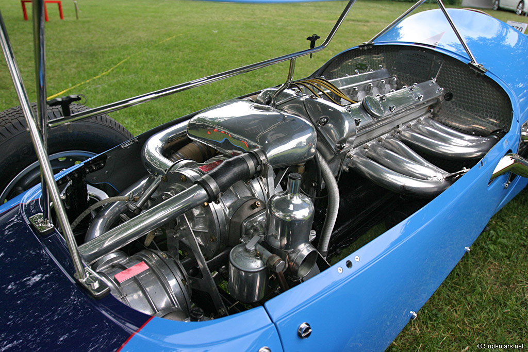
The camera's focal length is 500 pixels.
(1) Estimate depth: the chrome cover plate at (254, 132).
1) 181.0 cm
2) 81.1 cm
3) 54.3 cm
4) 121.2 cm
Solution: 4
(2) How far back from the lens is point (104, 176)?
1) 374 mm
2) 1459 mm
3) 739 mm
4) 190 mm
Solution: 2
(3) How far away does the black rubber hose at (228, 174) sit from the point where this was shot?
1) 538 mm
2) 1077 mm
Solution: 2
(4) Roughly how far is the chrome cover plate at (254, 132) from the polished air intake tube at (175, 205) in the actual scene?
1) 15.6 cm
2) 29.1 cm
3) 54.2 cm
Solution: 2
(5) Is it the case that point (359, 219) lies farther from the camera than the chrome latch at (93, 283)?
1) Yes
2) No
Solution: 1
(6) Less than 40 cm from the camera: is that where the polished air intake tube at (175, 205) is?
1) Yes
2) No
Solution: 2
